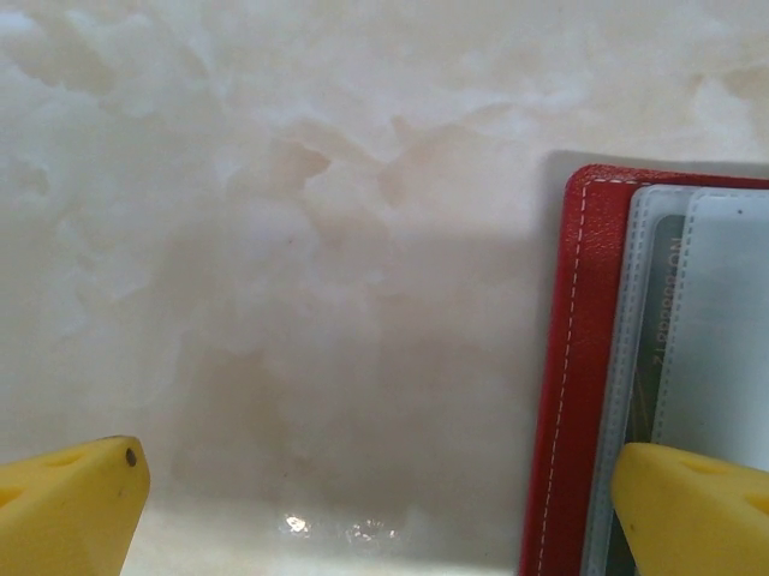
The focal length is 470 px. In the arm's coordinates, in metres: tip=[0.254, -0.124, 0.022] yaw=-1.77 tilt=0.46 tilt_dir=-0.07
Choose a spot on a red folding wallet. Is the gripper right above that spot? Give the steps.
Red folding wallet: at (598, 192)
Going straight down, the gripper lands at: (383, 443)
Offset right in the image: about 0.045 m
Offset up in the image: about 0.055 m
Image right, in the arm's axes = (cos(yaw), sin(yaw)) = (cos(-1.77), sin(-1.77)) = (-0.198, -0.980)
Image up, in the arm's axes = (-sin(yaw), cos(yaw)) = (0.980, -0.198)
Move = offset right * image right + offset up * image up = 0.045 * (-0.198, -0.980) + 0.055 * (0.980, -0.198) = (0.045, -0.055) m
New position = tip + move = (0.254, -0.124) + (0.045, -0.055) = (0.299, -0.179) m
Length of the move = sqrt(0.045^2 + (-0.055)^2) = 0.071 m
Lined up (within 0.02 m)? 0.071 >= 0.02, so no
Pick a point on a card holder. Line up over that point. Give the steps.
Card holder: at (714, 387)
Going straight down, the gripper lands at: (383, 443)
Offset right in the image: about 0.067 m
Offset up in the image: about 0.016 m
Image right, in the arm's axes = (cos(yaw), sin(yaw)) = (cos(-1.77), sin(-1.77)) = (-0.198, -0.980)
Image up, in the arm's axes = (-sin(yaw), cos(yaw)) = (0.980, -0.198)
Move = offset right * image right + offset up * image up = 0.067 * (-0.198, -0.980) + 0.016 * (0.980, -0.198) = (0.002, -0.069) m
New position = tip + move = (0.254, -0.124) + (0.002, -0.069) = (0.256, -0.193) m
Length of the move = sqrt(0.002^2 + (-0.069)^2) = 0.069 m
Lined up before moving (within 0.02 m)? 0.069 >= 0.02, so no
